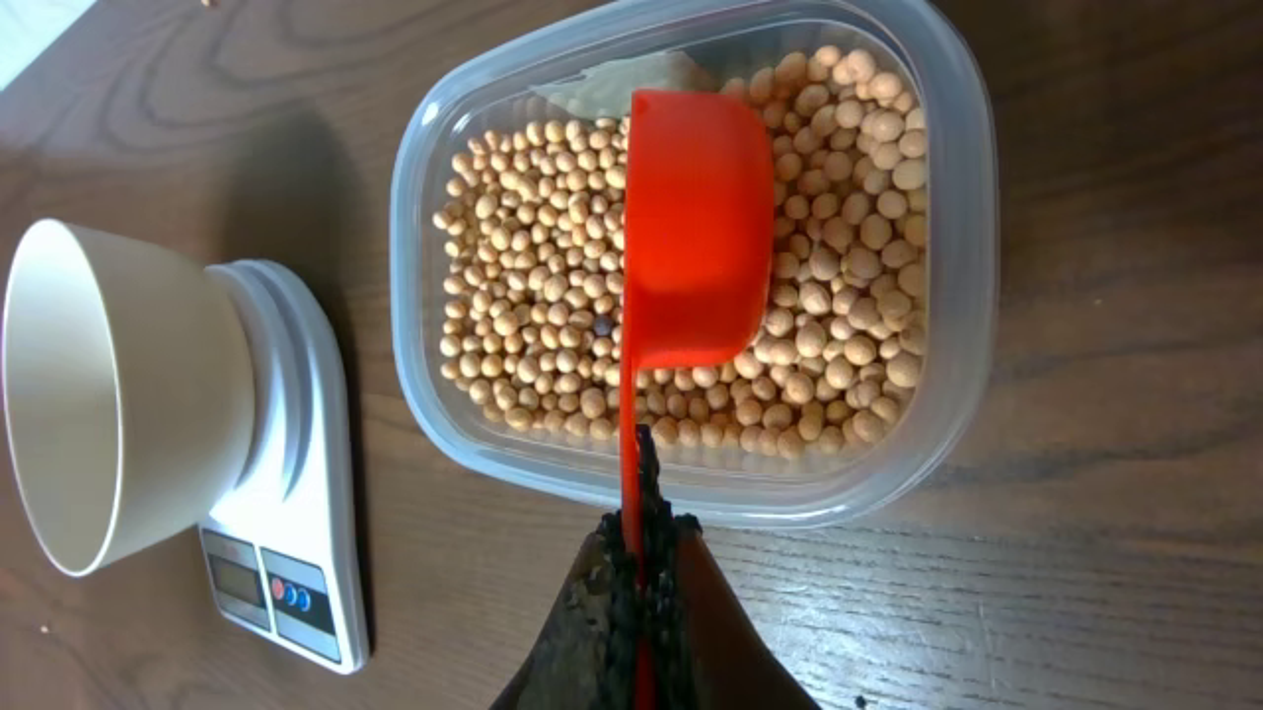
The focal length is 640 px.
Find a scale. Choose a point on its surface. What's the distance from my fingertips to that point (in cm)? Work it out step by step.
Where the fingertips would meet: pixel (624, 586), depth ≈ 9.5 cm
Scale: pixel (279, 525), depth ≈ 34.7 cm
Ahead = object depth − fingertip depth = 34.7 − 9.5 = 25.2 cm
Right of the fingertips ≈ -18.8 cm
Down from the fingertips ≈ 6.0 cm
Total distance = √(ahead² + right² + down²) = √(25.2² + (-18.8)² + 6.0²) = 32.0 cm
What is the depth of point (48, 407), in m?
0.354
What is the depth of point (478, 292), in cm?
19.6
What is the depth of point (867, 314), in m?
0.139
